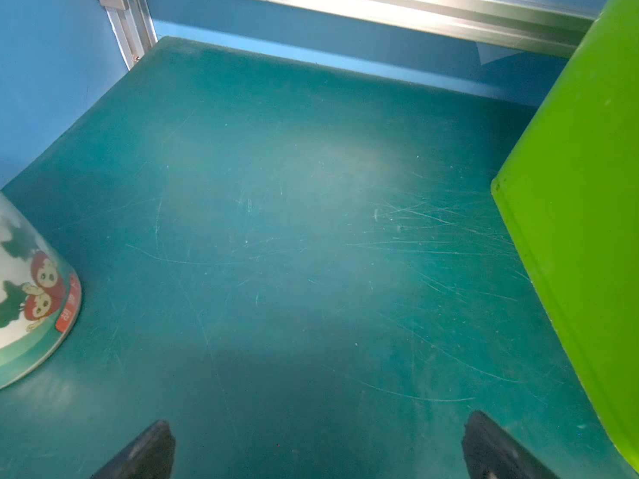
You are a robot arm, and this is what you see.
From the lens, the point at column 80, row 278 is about 17 cm away.
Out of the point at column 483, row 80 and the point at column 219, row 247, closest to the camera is the point at column 219, row 247.
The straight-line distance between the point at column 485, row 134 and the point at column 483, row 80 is 8 cm.
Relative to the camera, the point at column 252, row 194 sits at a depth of 23 cm.
